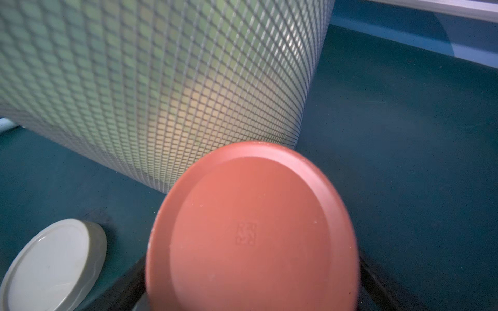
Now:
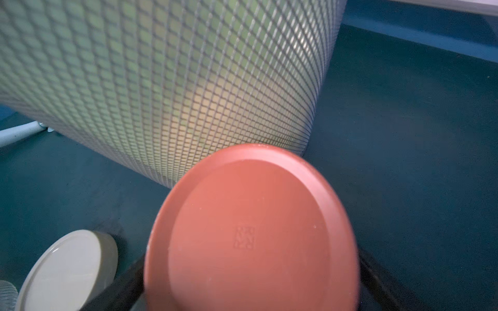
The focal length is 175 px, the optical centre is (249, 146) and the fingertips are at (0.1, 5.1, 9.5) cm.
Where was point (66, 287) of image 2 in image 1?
[53, 273]
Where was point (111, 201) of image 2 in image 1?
[97, 192]
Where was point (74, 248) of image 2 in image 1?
[61, 237]
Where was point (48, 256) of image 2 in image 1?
[34, 244]
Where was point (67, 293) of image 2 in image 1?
[55, 280]
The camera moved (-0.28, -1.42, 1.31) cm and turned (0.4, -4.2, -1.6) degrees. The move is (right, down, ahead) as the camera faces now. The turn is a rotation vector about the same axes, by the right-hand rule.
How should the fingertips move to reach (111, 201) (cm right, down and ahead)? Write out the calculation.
Same point in image 1: (97, 192)
Lens distortion: small
With the camera's turn undone = (97, 192) rotated by (-0.4, 4.2, 1.6) degrees = (117, 187)
Shift in y = 187 - 201 = -14 px
Pixels from centre = 187 - 146 = 41 px
Depth = (focal length · move down - pixels from centre · move ahead) / shift = (175 · (-1.42) - 41 · 1.31) / (-14) = (-248.5 - 53.71) / (-14) = -302.21 / (-14) = 21.6 cm
Right of the camera ≈ -17.0 cm
Down from the camera ≈ 6.4 cm
From the fingertips = (right, down, depth) - fingertips = (-17.0, 6.4, 21.6) - (0.1, 5.1, 9.5) = (-17.1, 1.3, 12.1) cm
Between the fingers? no
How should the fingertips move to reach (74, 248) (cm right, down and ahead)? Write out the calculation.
Same point in image 1: (61, 237)
Lens distortion: small
With the camera's turn undone = (61, 237) rotated by (-0.4, 4.2, 1.6) degrees = (84, 227)
Shift in y = 227 - 248 = -21 px
Pixels from centre = 227 - 146 = 81 px
Depth = (focal length · move down - pixels from centre · move ahead) / shift = (175 · (-1.42) - 81 · 1.31) / (-21) = (-248.5 - 106.11) / (-21) = -354.61 / (-21) = 16.9 cm
Right of the camera ≈ -16.9 cm
Down from the camera ≈ 9.2 cm
From the fingertips = (right, down, depth) - fingertips = (-16.9, 9.2, 16.9) - (0.1, 5.1, 9.5) = (-17.0, 4.1, 7.4) cm
Between the fingers? no
